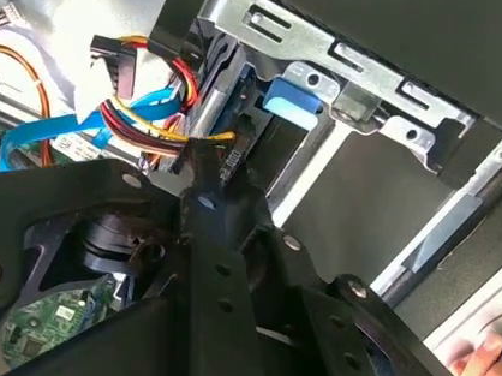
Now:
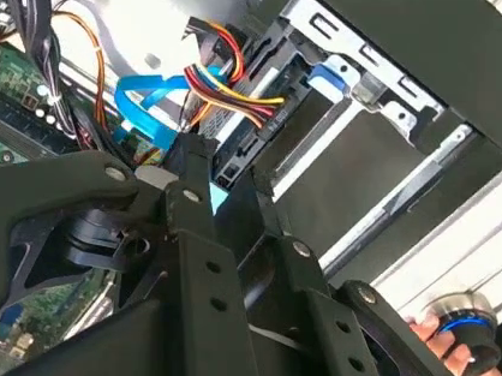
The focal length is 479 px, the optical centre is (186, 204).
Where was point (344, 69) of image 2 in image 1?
[313, 80]
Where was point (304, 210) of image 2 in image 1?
[311, 246]
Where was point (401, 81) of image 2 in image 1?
[401, 87]
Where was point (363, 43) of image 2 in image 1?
[332, 41]
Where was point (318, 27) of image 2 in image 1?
[259, 26]
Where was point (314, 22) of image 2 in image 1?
[251, 20]
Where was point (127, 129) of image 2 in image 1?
hidden
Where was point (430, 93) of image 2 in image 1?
[449, 99]
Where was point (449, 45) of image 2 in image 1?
[470, 23]
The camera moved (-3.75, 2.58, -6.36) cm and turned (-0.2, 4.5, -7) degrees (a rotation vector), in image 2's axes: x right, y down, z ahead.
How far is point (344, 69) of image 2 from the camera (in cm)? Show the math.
Match in image 1: (313, 80)
Lens distortion: small
With the camera's turn undone = (313, 80) rotated by (0.2, -4.5, 7) degrees = (288, 94)
Parallax in x = 288 − 344 = -56 px
Pixels from centre = 288 − 186 = 102 px
Depth = (focal length × move right − pixels from centre × move ahead) / parallax = (479 × (-3.75) − 102 × (-6.36)) / (-56) = (-1796.25 − (-648.72)) / (-56) = -1147.53 / (-56) = 20.5 cm
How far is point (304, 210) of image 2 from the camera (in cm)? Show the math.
Match in image 1: (311, 246)
Lens distortion: small
With the camera's turn undone = (311, 246) rotated by (0.2, -4.5, 7) degrees = (266, 256)
Parallax in y = 256 − 210 = 46 px
Pixels from centre = 256 − 204 = 52 px
Depth = (focal length × move down − pixels from centre × move ahead) / parallax = (479 × 2.58 − 52 × (-6.36)) / 46 = (1235.82 − (-330.72)) / 46 = 1566.54 / 46 = 34.1 cm
